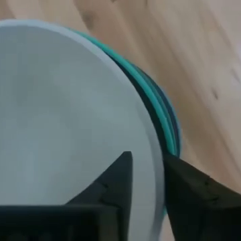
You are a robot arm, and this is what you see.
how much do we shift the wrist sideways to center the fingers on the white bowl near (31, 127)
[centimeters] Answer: 7.8 cm left
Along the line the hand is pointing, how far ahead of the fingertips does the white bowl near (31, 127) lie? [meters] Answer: around 0.050 m
